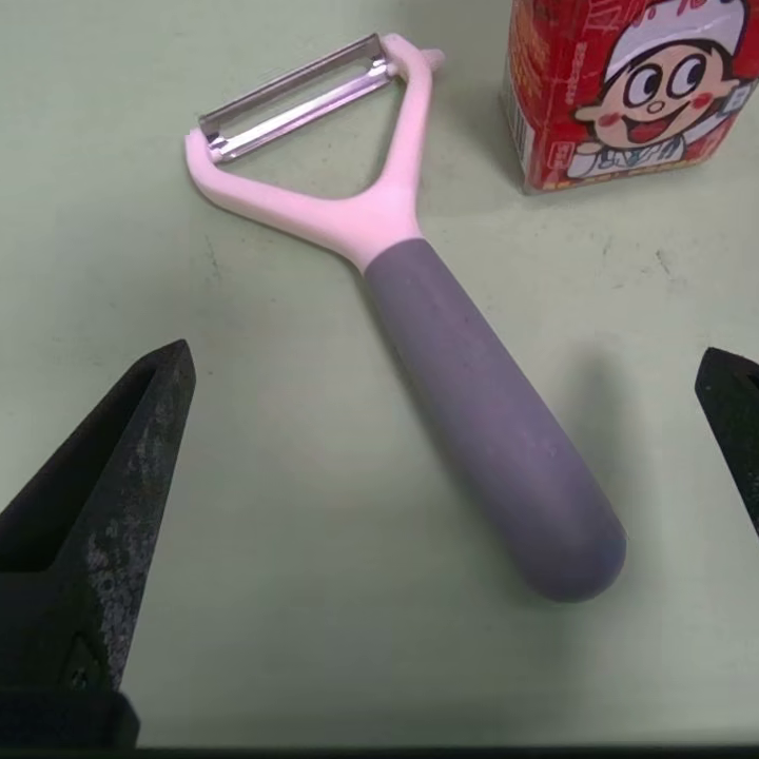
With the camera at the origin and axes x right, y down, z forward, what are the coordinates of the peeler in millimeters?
24, 12, 139
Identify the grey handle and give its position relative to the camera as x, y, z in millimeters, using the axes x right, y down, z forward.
30, 23, 135
